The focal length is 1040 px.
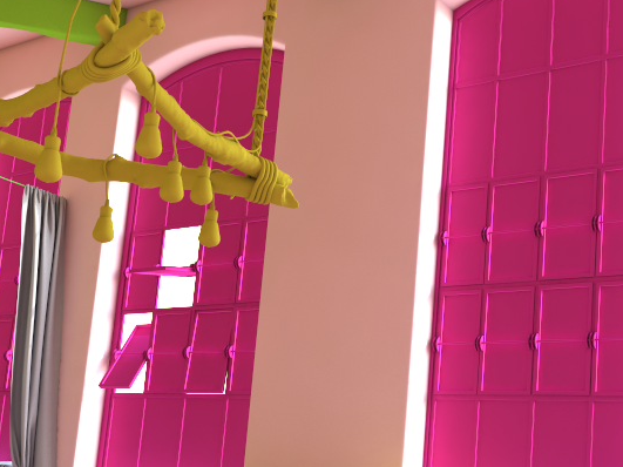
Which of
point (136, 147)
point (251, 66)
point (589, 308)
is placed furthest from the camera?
point (251, 66)

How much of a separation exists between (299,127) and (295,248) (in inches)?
30.1

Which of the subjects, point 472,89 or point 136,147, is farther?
point 472,89

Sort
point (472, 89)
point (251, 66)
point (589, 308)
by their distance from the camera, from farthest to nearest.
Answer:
1. point (251, 66)
2. point (472, 89)
3. point (589, 308)

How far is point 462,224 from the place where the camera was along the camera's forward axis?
18.9 ft

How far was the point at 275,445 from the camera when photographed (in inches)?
232

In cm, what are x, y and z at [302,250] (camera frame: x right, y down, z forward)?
(-6, 10, 613)

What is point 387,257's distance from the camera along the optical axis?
5745 millimetres

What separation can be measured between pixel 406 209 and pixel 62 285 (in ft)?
9.41

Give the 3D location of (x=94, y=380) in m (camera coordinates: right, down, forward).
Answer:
(-1.49, 1.01, 7.09)

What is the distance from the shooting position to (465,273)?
5.67 metres

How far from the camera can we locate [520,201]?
5583mm

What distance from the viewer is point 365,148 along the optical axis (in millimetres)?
6039

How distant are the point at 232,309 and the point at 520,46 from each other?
7.82ft

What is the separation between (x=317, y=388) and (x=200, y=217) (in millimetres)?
1766

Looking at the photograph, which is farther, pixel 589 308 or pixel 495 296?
pixel 495 296

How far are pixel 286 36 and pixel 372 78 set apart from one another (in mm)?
797

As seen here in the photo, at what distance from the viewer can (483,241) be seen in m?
5.64

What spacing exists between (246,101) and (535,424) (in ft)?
9.99

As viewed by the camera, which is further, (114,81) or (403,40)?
(114,81)

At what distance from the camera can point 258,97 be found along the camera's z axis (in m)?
5.07

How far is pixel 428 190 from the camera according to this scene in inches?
228

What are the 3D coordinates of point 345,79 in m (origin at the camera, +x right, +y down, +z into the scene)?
(0.20, -0.91, 6.27)
